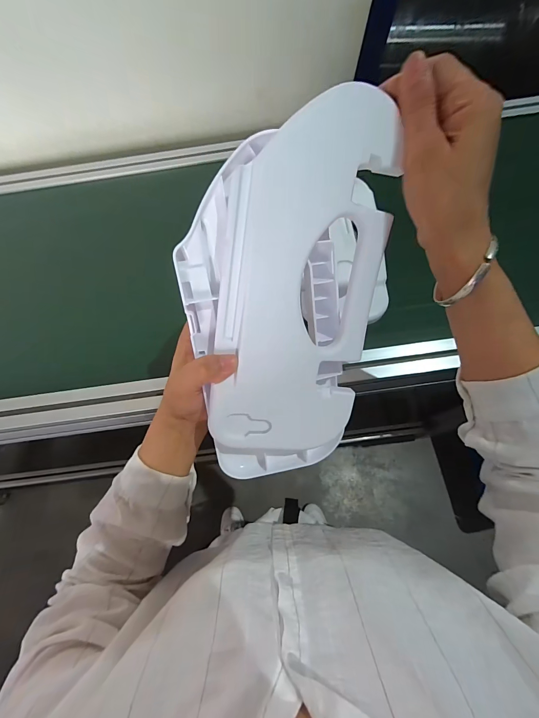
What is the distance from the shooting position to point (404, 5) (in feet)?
3.271

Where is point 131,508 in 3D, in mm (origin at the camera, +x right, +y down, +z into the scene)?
(-131, 143, 301)

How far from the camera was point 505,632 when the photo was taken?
196mm

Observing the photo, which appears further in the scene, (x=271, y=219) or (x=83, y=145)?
(x=83, y=145)

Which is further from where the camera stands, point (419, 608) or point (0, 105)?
point (0, 105)

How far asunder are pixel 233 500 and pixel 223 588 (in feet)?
4.179

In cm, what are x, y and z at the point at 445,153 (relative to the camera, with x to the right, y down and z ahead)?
(10.6, -12.3, 19.0)

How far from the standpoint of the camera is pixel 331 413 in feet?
0.876

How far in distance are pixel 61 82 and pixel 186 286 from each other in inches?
29.17

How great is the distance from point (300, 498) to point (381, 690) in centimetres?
131.5

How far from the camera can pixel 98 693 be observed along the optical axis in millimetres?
196

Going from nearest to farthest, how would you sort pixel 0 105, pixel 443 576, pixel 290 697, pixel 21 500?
pixel 290 697, pixel 443 576, pixel 0 105, pixel 21 500

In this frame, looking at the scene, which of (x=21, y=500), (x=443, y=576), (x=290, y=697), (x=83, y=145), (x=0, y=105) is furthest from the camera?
(x=21, y=500)

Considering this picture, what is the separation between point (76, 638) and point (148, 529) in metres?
0.085

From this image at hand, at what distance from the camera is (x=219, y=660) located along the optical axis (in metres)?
0.192

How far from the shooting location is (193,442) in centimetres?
31.6

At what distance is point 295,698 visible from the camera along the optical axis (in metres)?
0.176

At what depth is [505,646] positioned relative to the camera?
7.62 inches

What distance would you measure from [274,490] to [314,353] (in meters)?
1.347

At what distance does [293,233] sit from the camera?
21.7cm

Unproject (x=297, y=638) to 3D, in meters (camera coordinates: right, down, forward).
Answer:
(0.018, 0.183, 0.207)

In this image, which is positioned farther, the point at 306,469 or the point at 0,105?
the point at 306,469

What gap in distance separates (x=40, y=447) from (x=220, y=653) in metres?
1.823
